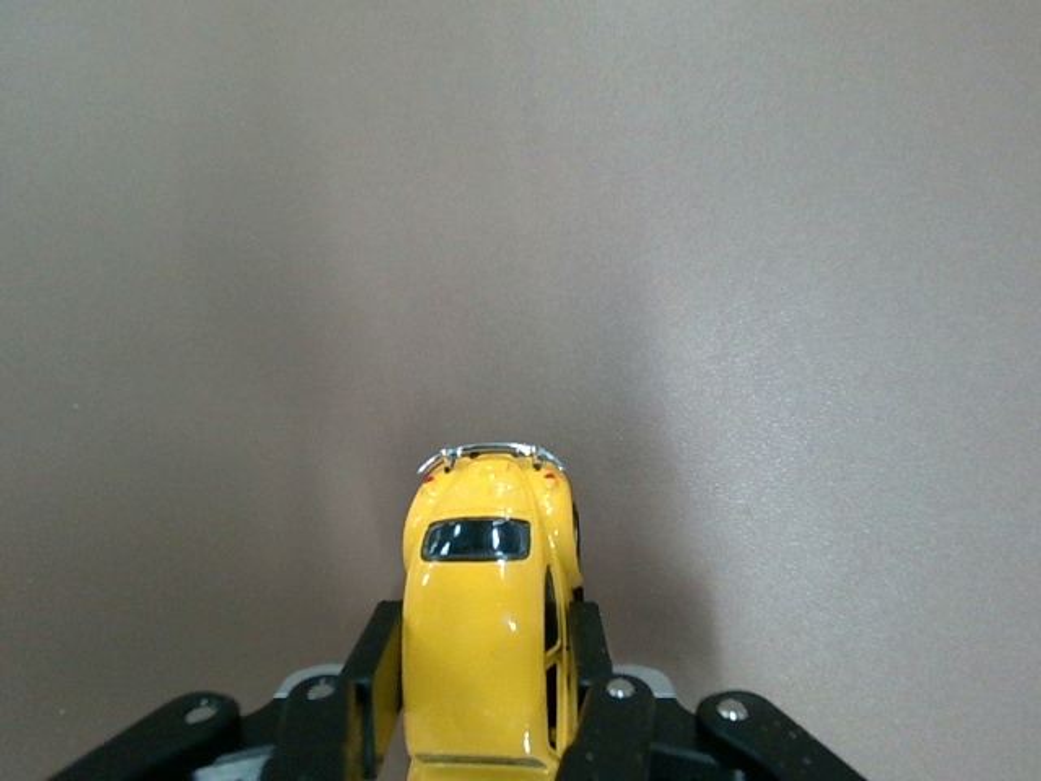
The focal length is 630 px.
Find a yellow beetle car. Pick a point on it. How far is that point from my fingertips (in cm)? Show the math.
Where the fingertips would meet: at (485, 636), depth ≈ 16.4 cm
Yellow beetle car: at (493, 576), depth ≈ 14.3 cm
Ahead = object depth − fingertip depth = 14.3 − 16.4 = -2.1 cm
Right of the fingertips ≈ 0.3 cm
Down from the fingertips ≈ -2.2 cm
Straight-line distance = √(ahead² + right² + down²) = √((-2.1)² + 0.3² + (-2.2)²) = 3.1 cm
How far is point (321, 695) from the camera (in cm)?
11.5
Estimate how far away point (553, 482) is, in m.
0.157
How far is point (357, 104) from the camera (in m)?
0.197
